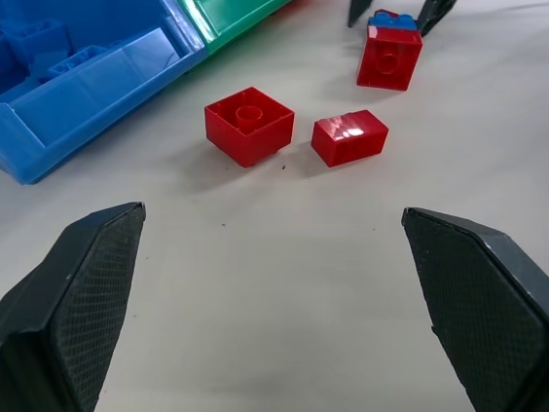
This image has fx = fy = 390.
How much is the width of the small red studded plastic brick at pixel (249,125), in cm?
4.1 cm
